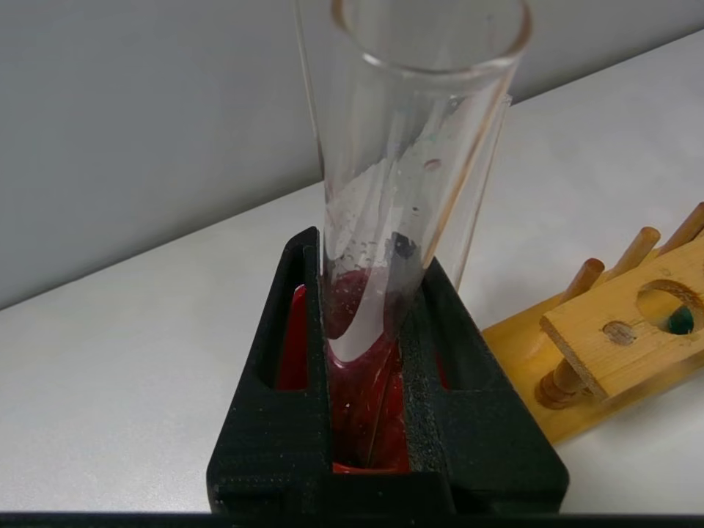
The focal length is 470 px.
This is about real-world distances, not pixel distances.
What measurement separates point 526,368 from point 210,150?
0.727 ft

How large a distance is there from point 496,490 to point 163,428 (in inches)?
9.09

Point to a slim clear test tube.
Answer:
[413, 147]

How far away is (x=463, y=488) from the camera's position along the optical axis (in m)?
0.07

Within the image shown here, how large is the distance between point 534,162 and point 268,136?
0.18m

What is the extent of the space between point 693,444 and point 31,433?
343 mm

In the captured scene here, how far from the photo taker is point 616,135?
34.9cm

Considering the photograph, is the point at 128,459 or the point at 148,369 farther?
the point at 148,369

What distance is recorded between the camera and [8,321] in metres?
0.30

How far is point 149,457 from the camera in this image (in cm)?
24.4

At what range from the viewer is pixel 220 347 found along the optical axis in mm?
277

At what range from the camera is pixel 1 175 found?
24.1 centimetres

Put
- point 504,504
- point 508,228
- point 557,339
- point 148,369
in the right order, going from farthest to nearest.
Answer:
point 508,228, point 148,369, point 557,339, point 504,504

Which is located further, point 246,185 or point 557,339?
point 246,185

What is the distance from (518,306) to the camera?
0.915ft

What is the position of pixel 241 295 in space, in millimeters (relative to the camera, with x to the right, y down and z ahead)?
(-70, 20, 296)

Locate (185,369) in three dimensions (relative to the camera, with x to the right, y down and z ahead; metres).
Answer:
(-0.098, 0.062, 0.270)

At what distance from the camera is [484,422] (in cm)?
7.6
